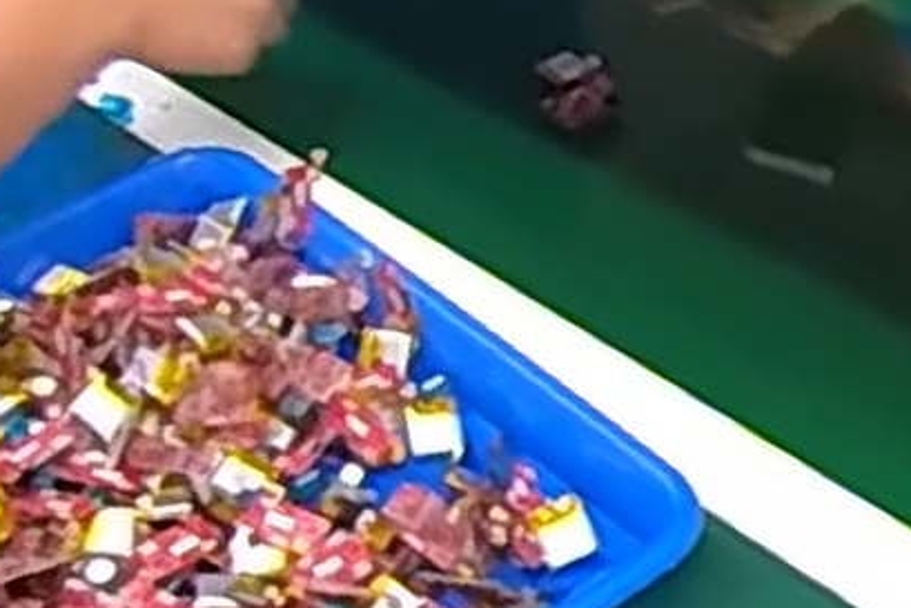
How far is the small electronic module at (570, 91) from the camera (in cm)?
87.5
